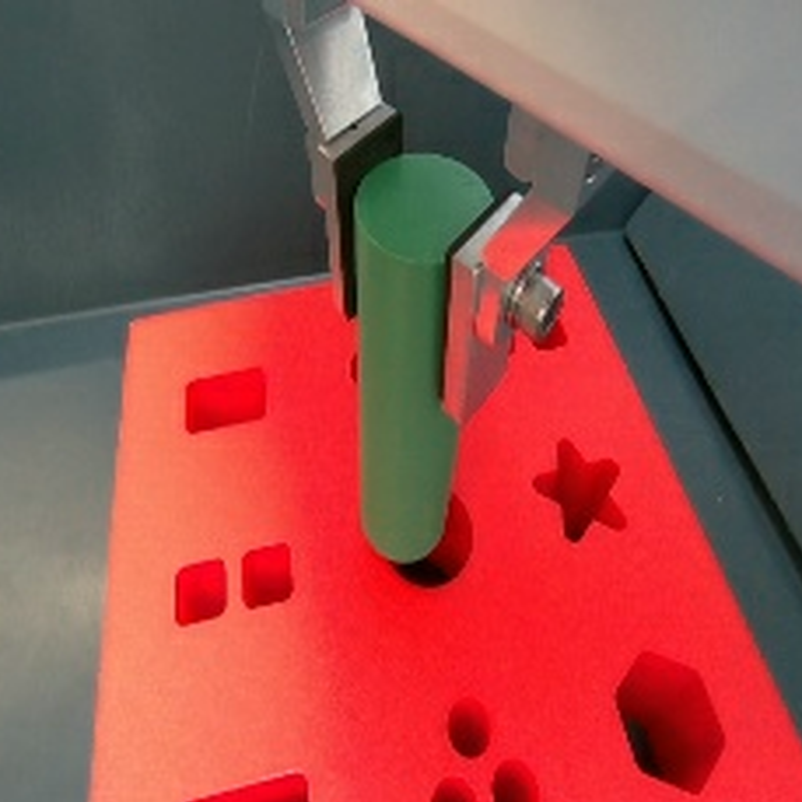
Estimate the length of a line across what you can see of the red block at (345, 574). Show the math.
Real size ≈ 23.2 cm
Endpoints: (110, 574), (723, 574)
Apparent size = 723 − 110 = 613 px
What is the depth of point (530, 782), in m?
0.177
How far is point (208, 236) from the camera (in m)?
0.333
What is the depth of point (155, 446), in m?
0.231
